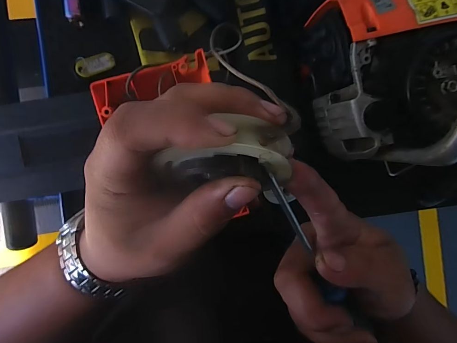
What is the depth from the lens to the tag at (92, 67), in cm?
38.5
